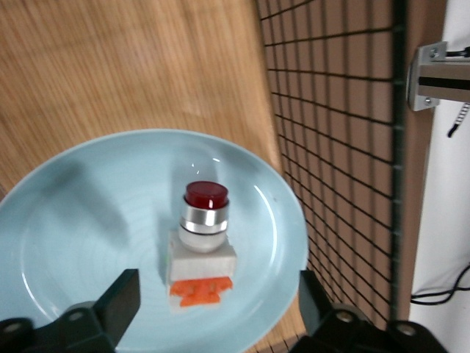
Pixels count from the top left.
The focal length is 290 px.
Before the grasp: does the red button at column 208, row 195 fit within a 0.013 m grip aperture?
nope

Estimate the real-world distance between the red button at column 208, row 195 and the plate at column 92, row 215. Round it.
7 cm

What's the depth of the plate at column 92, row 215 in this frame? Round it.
16 cm

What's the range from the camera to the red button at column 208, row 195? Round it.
16 cm

